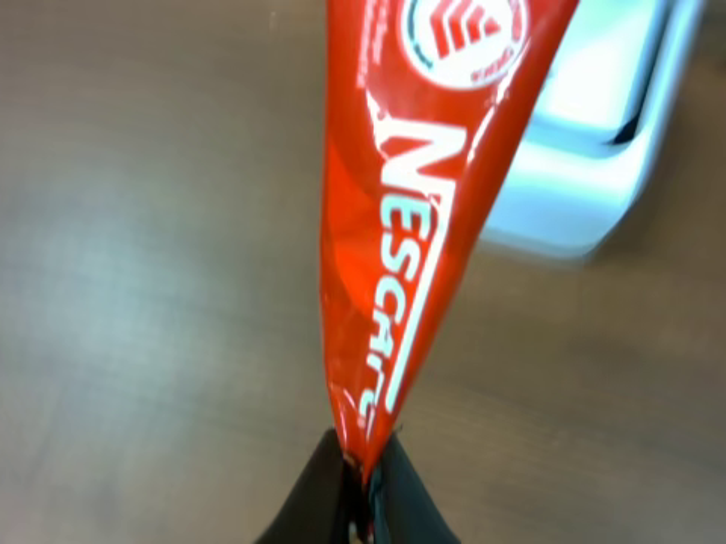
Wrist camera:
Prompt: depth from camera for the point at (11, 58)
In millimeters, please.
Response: 301 mm

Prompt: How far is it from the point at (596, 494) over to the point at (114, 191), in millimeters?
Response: 292 mm

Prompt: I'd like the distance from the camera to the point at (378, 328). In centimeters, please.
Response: 8 cm

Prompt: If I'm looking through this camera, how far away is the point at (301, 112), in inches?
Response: 11 in

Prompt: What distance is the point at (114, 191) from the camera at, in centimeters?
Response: 27 cm

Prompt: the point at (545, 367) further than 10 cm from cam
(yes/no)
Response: yes

